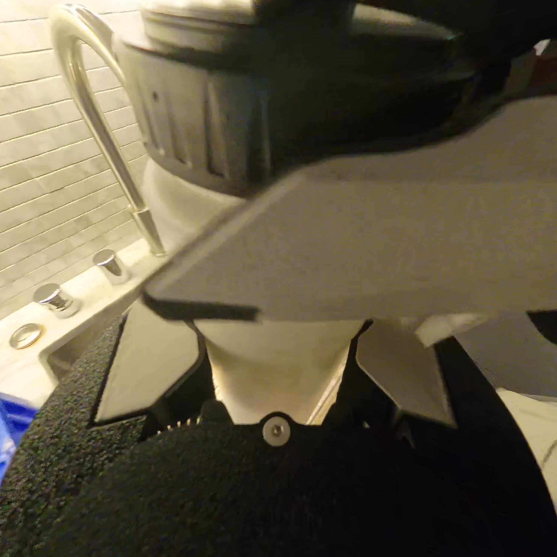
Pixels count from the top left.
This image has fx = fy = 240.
Along the camera's viewing axis, the surface at x=358, y=361 is 7.2 cm out.
The image puts the surface at x=313, y=32 at a depth of 2.7 cm.
The estimated depth of the surface at x=11, y=163 from the camera is 36.5 cm.
Of the surface at x=420, y=365 and the surface at x=327, y=317, the one nearer the lens is the surface at x=327, y=317.
